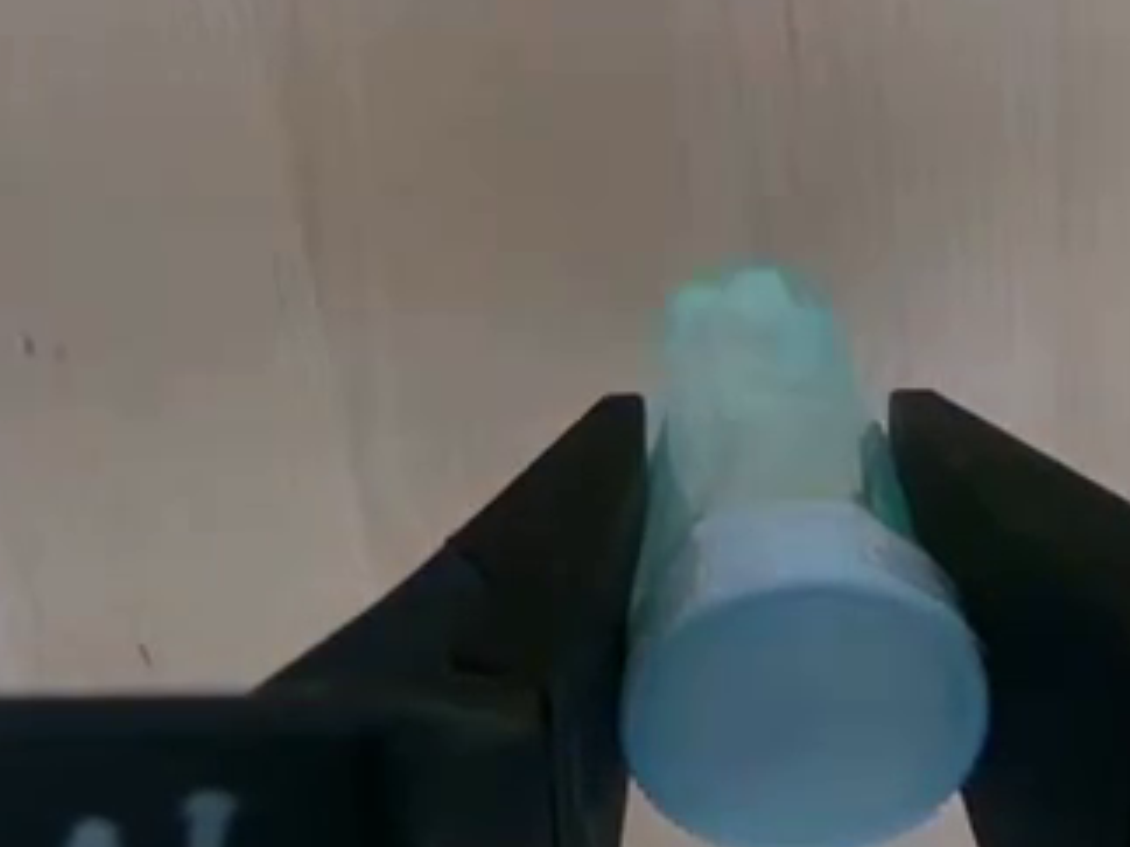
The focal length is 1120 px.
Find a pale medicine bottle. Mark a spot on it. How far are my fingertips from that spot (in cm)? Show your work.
Where the fingertips would meet: pixel (780, 452), depth ≈ 10.9 cm
Pale medicine bottle: pixel (767, 554), depth ≈ 7.4 cm
Ahead = object depth - fingertip depth = 7.4 - 10.9 = -3.5 cm
Right of the fingertips ≈ -0.4 cm
Down from the fingertips ≈ 0.1 cm
Straight-line distance = sqrt(ahead^2 + right^2 + down^2) = sqrt((-3.5)^2 + (-0.4)^2 + 0.1^2) = 3.5 cm
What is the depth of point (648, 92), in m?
0.14
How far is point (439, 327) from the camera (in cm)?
14.5
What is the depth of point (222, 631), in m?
0.16
